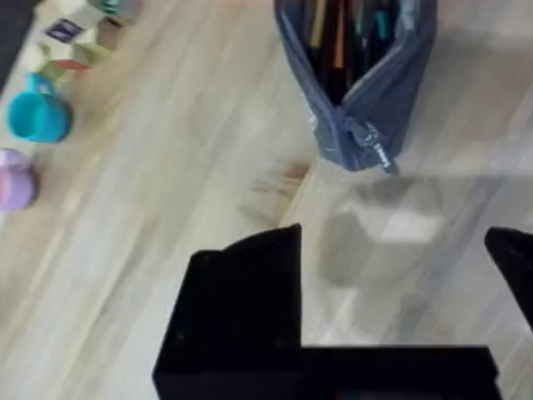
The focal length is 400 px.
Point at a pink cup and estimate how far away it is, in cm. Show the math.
Pixel: (4, 182)
Edges: (5, 149), (5, 210)
Apparent span = 210 - 149 = 61 px
Real span ~ 6.9 cm
Distance from the camera = focal length * real span / apparent span = 400 * 6.9 / 61 = 45.2 cm
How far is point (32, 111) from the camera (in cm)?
47.0
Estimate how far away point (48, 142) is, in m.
0.471
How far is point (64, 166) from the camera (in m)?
0.478
